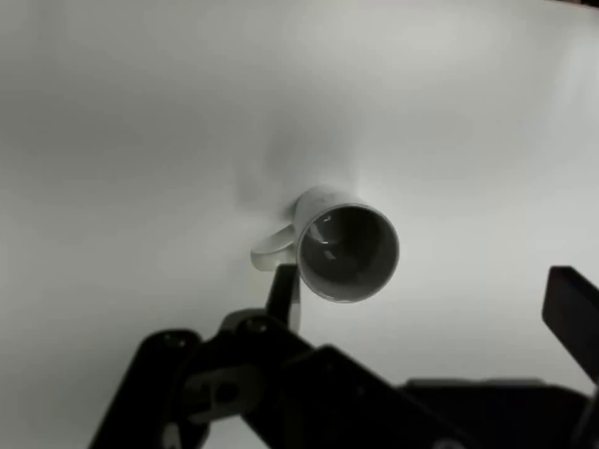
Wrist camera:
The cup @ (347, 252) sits 46.9cm from the camera.
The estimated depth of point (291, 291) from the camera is 13.7cm.
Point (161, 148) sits 45.6cm from the camera.
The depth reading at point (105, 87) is 43.7cm.
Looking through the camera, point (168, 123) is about 45.0cm away.
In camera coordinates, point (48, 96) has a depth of 43.5cm.
